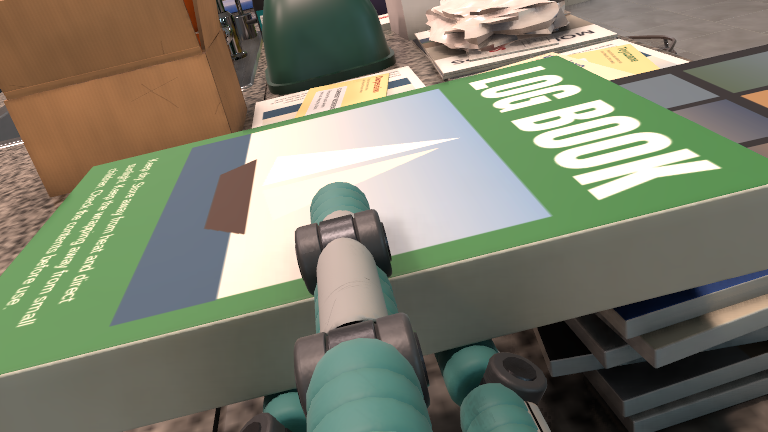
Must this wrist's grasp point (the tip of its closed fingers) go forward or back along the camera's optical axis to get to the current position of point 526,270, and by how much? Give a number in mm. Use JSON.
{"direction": "back", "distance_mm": 19}

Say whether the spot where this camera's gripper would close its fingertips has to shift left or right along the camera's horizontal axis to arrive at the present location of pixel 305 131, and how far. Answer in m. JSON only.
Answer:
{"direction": "left", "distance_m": 0.028}

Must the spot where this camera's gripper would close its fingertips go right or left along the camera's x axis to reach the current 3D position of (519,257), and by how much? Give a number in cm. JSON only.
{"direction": "right", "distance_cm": 3.7}

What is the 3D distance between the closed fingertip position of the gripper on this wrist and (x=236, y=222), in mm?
54

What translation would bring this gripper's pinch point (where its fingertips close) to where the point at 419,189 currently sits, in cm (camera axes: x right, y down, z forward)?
(1.6, -3.4, 1.9)

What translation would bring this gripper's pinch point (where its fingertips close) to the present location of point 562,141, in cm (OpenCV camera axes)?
(6.1, -5.0, 2.9)

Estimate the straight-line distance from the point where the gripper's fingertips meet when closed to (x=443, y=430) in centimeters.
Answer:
12.0

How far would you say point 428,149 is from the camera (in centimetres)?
22.1

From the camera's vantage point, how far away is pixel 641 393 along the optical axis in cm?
24.3

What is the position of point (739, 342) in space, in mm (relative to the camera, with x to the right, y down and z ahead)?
(140, 50, 253)

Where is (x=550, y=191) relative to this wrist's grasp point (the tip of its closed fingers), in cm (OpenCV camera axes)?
(5.0, -3.3, -0.1)

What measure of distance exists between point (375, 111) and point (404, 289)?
0.456ft

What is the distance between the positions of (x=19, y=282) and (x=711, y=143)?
0.672 ft

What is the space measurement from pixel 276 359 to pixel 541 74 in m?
0.178

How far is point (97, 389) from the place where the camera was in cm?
15.3

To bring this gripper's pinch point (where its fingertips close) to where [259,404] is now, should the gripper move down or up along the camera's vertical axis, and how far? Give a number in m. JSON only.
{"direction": "down", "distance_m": 0.064}

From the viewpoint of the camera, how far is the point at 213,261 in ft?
0.583

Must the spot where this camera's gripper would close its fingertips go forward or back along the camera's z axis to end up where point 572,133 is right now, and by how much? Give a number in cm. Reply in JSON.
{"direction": "forward", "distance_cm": 3.3}

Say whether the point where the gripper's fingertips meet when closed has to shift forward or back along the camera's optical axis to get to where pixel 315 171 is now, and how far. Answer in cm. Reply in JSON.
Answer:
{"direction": "forward", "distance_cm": 5.1}

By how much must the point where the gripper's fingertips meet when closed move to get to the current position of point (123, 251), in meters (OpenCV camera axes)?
(-0.075, -0.016, 0.023)
